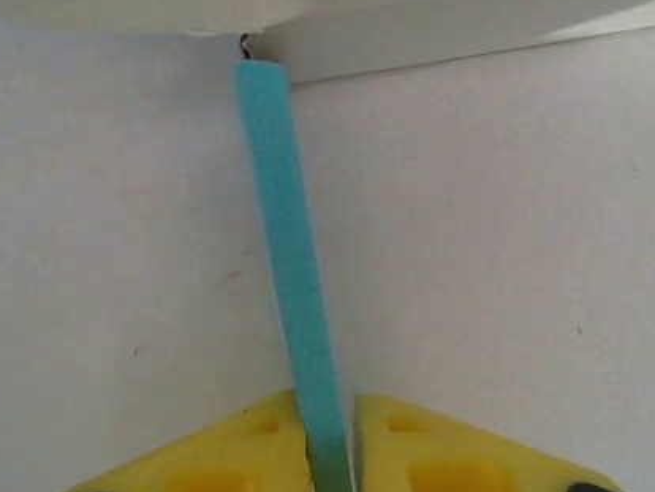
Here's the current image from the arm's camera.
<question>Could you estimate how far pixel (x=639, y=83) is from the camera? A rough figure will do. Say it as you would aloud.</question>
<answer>Eleven centimetres.</answer>
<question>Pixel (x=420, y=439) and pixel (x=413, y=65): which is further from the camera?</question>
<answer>Pixel (x=413, y=65).</answer>
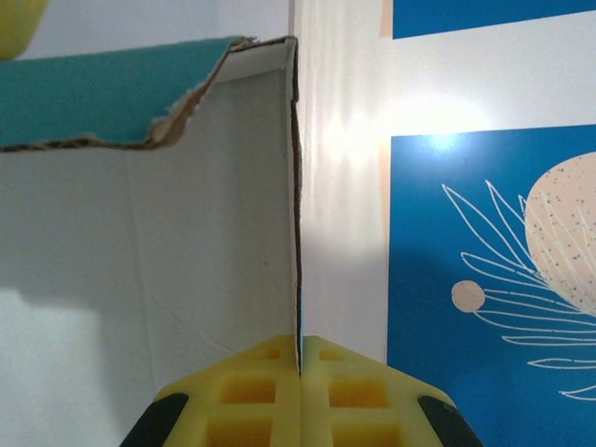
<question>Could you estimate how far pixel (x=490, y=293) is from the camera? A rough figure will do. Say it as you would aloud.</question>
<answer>Forty-one centimetres.</answer>
